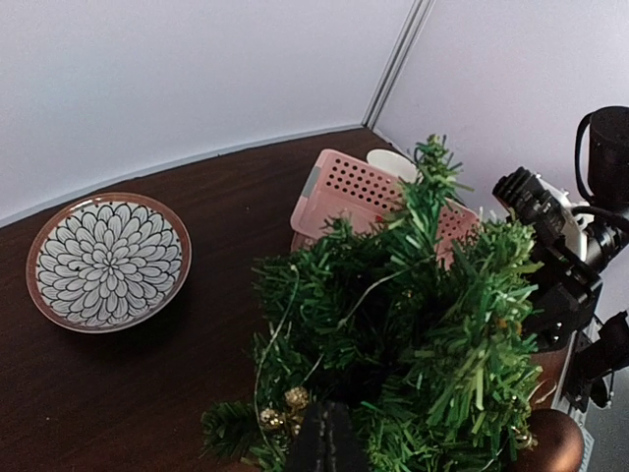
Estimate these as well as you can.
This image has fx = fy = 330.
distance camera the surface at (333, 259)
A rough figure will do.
About 171 mm.
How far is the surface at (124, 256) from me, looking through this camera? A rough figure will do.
I'd say 356 mm.
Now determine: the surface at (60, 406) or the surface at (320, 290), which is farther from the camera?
The surface at (60, 406), by depth.
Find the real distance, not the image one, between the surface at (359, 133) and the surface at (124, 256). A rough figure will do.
It's about 620 mm.
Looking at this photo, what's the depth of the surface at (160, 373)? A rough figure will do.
It's about 294 mm away.
